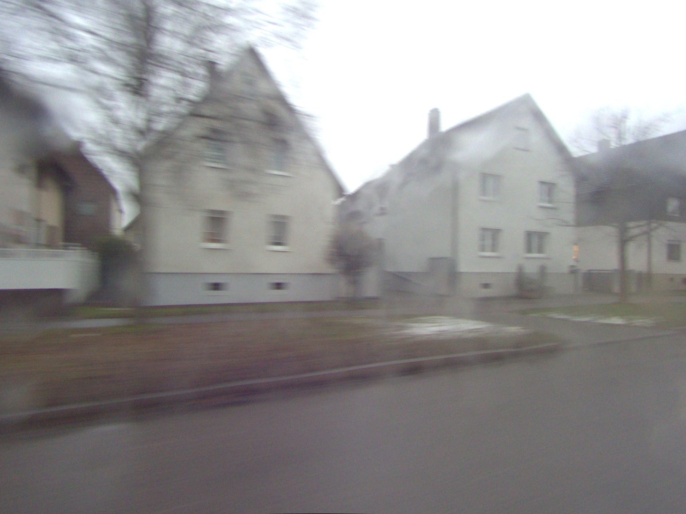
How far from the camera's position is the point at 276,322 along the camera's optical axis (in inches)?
316

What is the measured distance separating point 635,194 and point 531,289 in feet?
21.9

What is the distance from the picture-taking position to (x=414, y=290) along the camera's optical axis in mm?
18882

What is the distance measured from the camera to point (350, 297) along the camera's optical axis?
49.1 feet

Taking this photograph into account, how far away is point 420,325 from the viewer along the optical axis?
331 inches

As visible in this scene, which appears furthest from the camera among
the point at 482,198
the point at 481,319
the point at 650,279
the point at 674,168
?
the point at 650,279

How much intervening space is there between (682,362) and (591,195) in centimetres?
1218

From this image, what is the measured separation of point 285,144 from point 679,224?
33.4 metres

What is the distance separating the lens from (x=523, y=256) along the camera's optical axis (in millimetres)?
22679

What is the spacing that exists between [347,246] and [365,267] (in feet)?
10.8

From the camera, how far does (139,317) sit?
25.3 ft

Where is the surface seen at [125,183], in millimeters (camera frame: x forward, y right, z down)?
(7969, -4198, -1375)

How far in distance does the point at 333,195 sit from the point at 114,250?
1094 centimetres

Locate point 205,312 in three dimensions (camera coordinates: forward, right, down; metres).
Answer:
(9.05, -2.99, 1.17)

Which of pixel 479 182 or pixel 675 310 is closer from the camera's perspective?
pixel 675 310

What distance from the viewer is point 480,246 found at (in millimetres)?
21549

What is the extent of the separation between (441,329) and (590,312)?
23.4ft

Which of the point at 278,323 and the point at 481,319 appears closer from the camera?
the point at 278,323

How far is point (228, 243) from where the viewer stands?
599 inches

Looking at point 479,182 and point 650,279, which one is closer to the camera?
point 479,182

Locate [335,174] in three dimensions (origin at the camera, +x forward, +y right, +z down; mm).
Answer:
(17491, -347, -3277)

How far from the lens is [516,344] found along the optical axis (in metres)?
8.18

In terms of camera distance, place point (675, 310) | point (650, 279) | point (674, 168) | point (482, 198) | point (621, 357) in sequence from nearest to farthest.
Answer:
point (621, 357) < point (675, 310) < point (674, 168) < point (482, 198) < point (650, 279)
